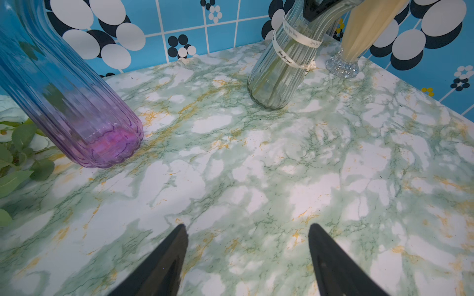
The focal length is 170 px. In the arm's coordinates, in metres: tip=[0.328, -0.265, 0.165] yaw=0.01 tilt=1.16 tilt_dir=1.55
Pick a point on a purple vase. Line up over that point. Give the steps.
Purple vase: at (63, 95)
Spot straight below the gripper: (236, 261)
Gap right in the picture ≈ -0.209 m
Gap up in the picture ≈ 0.137 m
Picture right, in the arm's axes = (cos(yaw), sin(yaw)) = (cos(0.01), sin(0.01)) = (1.000, 0.010)
Picture up, in the arm's axes = (-sin(yaw), cos(yaw)) = (-0.010, 1.000)
Move = gap right · picture right + gap up · picture up = -0.209 · (1.000, 0.010) + 0.137 · (-0.010, 1.000) = (-0.210, 0.135) m
New position = tip + move = (0.328, -0.265) + (-0.210, 0.135) = (0.118, -0.130) m
Length of the move = √((-0.210)² + 0.135²) = 0.250 m
Lined up to begin with (within 0.02 m)? 0.250 ≥ 0.02, so no
